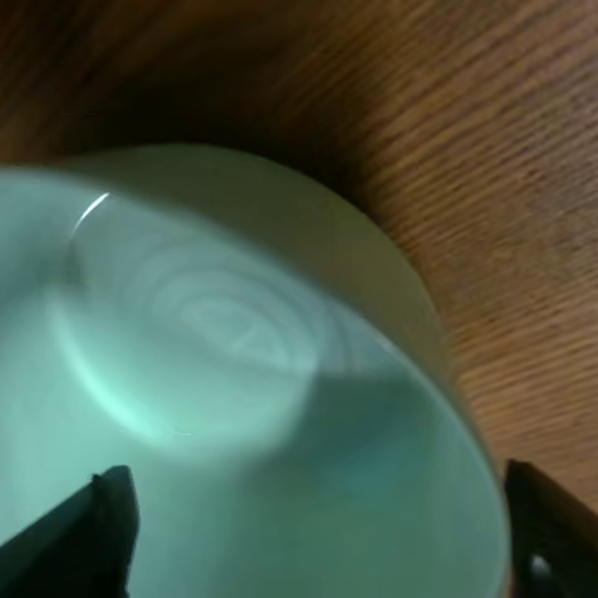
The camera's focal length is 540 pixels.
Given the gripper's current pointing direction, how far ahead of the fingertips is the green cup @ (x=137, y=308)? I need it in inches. ~1.8in.
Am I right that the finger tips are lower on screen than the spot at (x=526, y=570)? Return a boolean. False.
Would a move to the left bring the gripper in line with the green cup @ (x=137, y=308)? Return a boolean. True
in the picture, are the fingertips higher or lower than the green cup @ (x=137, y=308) Lower.
